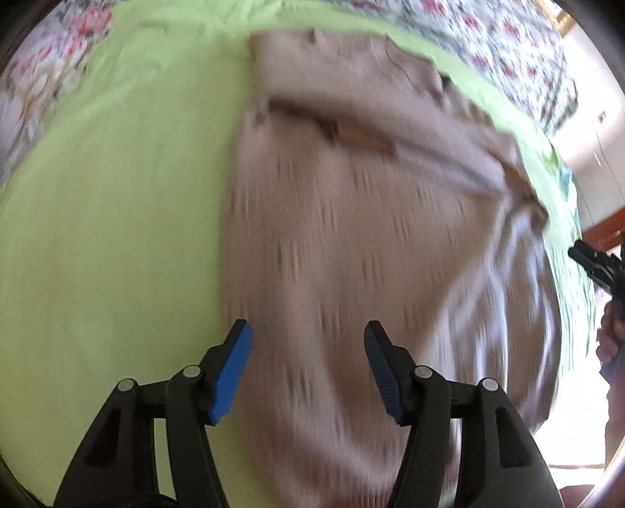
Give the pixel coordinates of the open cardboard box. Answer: I can't see the open cardboard box here.
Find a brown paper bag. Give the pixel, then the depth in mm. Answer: I don't see a brown paper bag.
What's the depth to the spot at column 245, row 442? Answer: Around 100 mm.
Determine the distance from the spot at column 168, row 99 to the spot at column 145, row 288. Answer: Somewhere around 165 mm.
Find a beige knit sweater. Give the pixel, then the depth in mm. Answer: column 351, row 234, 152 mm
